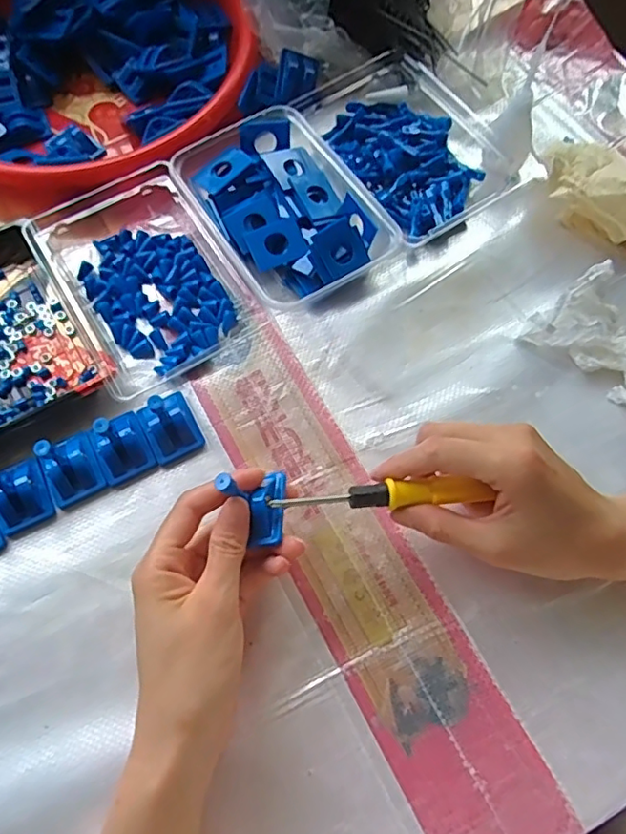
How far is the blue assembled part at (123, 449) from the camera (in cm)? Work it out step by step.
Edges: (101, 418), (129, 481)
Actual size ≈ 4.5 cm
Size in pixels = √((129 − 101)² + (481 − 418)²) = 69 px
Focal length ≈ 580 px
Distance = focal length × actual size / size in pixels = 580 × 4.5 / 69 = 37.8 cm
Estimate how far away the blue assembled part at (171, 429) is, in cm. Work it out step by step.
Edges: (152, 395), (183, 459)
Actual size ≈ 4.6 cm
Size in pixels = √((183 − 152)² + (459 − 395)²) = 71 px
Distance = focal length × actual size / size in pixels = 580 × 4.6 / 71 = 37.6 cm
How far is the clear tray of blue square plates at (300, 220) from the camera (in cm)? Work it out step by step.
Edges: (231, 128), (342, 287)
Actual size ≈ 14.8 cm
Size in pixels = √((342 − 231)² + (287 − 128)²) = 194 px
Distance = focal length × actual size / size in pixels = 580 × 14.8 / 194 = 44.2 cm
